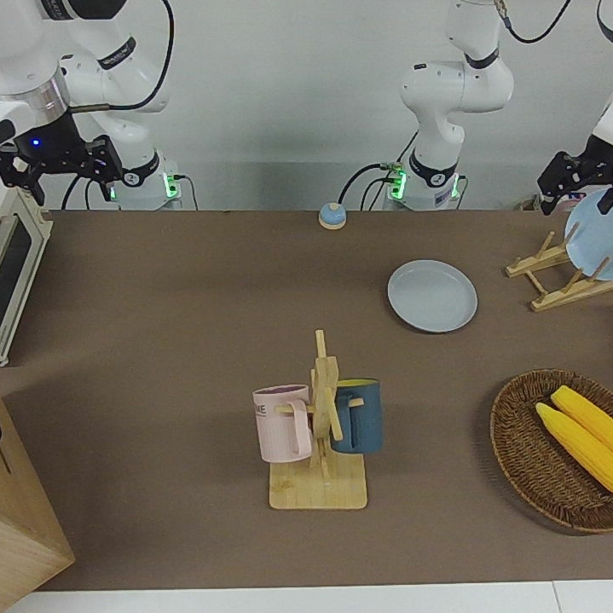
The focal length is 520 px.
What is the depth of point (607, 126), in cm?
61.6
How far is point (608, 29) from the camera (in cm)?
63.0
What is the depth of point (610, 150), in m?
0.677
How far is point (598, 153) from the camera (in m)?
0.692
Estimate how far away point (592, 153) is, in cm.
70.0
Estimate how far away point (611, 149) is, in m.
0.675
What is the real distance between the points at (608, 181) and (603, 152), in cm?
7.5
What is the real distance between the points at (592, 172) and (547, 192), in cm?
6.0
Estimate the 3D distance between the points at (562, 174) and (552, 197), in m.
0.052
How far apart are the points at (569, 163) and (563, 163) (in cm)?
0.8
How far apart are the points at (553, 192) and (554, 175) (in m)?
0.035
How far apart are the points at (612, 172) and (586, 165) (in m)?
0.044
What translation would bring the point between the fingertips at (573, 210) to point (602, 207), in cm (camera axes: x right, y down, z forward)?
4.3, -0.3, -0.4
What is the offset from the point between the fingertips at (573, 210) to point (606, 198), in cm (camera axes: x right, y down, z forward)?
4.3, -1.6, -1.3
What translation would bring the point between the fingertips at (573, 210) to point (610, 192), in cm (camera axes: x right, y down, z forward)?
4.4, -2.3, -2.2
